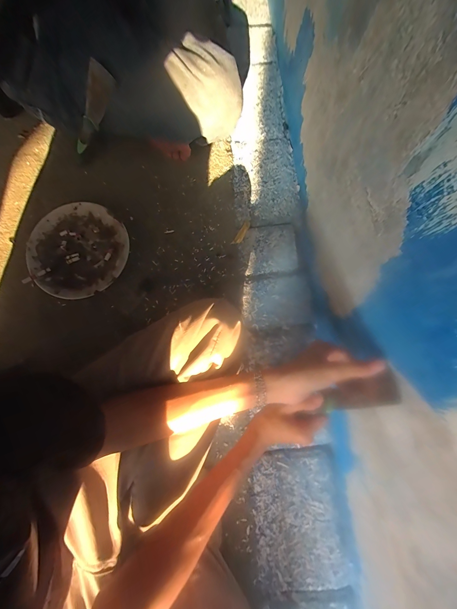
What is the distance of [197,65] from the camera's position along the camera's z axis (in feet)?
1.317

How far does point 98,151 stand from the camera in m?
0.523

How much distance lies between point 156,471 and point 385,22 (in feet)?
1.939

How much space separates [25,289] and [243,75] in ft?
2.184

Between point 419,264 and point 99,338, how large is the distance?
50.6 cm

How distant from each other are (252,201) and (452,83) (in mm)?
359

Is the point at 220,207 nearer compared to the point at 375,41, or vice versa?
the point at 375,41

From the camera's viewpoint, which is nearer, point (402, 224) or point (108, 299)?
point (402, 224)

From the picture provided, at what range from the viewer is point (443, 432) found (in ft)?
0.752

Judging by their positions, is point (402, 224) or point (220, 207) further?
point (220, 207)

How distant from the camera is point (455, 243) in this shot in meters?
0.205

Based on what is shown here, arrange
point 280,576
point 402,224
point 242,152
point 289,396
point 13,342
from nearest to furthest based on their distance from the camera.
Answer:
point 402,224 < point 289,396 < point 280,576 < point 13,342 < point 242,152

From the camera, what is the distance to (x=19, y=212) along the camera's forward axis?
522 mm

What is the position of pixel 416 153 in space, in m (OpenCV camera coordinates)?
(0.175, -0.141, 0.236)

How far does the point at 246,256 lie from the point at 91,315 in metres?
0.323

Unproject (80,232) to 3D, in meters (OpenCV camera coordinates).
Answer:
(-0.297, -0.143, 0.506)

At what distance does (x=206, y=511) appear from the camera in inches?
12.77

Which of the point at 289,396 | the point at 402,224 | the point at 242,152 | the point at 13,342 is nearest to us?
the point at 402,224

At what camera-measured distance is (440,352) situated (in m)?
0.226

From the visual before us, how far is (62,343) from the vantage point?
48.5cm

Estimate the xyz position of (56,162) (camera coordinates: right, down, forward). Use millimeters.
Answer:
(-380, -313, 559)

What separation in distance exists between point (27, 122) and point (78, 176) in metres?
0.160

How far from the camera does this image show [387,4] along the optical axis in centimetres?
26.0
